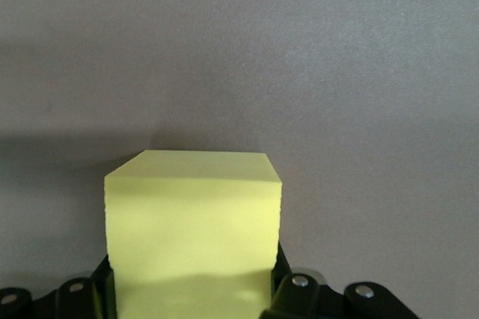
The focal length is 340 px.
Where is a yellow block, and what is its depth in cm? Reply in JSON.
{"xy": [192, 216], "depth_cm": 11.6}
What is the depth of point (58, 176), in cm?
18.3
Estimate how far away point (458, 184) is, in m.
0.185
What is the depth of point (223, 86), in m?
0.180
